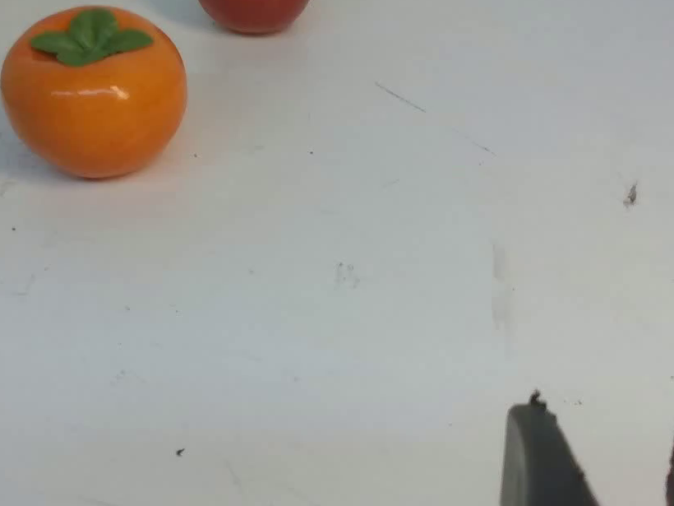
<question>What is the depth value of the persimmon near 93,100? Roughly is fine. Tell me briefly.</question>
<answer>Looks like 321 millimetres.</answer>
<question>Depth estimate for the surface at 550,489, please. Roughly is fine. Tell me briefly.</question>
<answer>Maybe 87 millimetres.</answer>
<question>Quick one: depth of the surface at 431,324? Roughly is fine. Tell me briefly.</question>
<answer>Around 299 millimetres.</answer>
<question>quick q: the surface at 453,233 under 160 millimetres from the cam?</question>
<answer>no</answer>
<question>Is the surface at 578,238 nearer the camera than the surface at 487,433, or is it the reverse? Tell me briefly.</question>
<answer>the surface at 487,433</answer>
